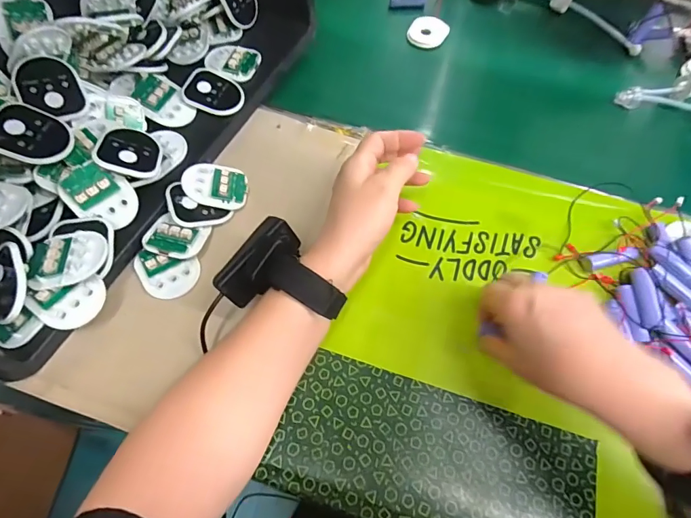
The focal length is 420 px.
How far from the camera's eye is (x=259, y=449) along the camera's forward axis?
0.957 feet

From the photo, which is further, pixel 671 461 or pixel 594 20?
pixel 594 20

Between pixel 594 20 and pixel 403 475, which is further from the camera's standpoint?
pixel 594 20

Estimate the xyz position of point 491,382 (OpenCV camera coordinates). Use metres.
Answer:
(0.120, 0.101, 0.337)

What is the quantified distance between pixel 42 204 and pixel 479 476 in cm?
42.0

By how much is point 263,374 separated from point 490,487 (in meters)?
0.182

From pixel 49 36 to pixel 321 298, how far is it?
0.349m

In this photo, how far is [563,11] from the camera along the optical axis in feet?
1.926

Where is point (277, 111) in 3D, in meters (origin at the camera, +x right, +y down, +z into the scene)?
(-0.077, -0.169, 0.478)

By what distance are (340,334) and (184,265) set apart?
0.153m

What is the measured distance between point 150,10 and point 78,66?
10.0 centimetres

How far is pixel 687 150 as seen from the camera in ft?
1.704

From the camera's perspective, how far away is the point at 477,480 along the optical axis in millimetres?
299

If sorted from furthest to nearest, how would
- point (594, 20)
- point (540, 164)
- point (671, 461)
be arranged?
point (540, 164)
point (594, 20)
point (671, 461)

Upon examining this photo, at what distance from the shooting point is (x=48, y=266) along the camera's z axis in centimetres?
32.8

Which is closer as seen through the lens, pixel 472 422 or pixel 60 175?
pixel 472 422

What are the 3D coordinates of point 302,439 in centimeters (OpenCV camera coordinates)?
(-3.2, 13.4, 31.4)

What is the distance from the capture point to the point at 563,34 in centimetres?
61.8

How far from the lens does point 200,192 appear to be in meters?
0.398

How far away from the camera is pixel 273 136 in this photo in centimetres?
45.1

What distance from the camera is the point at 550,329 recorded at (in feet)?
0.835

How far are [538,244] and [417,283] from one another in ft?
0.408

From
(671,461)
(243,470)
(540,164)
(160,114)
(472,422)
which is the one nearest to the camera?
(671,461)
